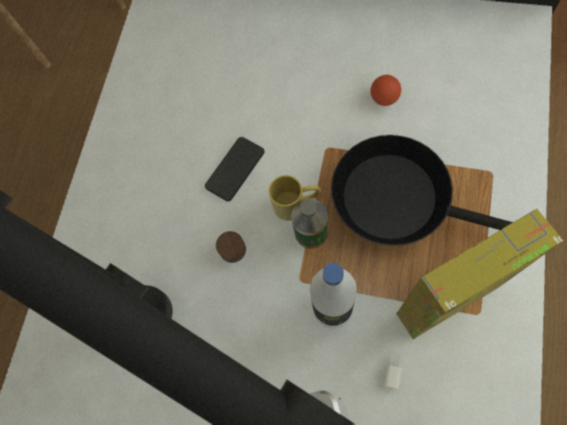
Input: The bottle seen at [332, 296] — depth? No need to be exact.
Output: Roughly 0.83 m.
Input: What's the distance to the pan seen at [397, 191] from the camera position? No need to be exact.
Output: Roughly 1.12 m.
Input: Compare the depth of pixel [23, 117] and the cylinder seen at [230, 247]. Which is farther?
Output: Pixel [23, 117].
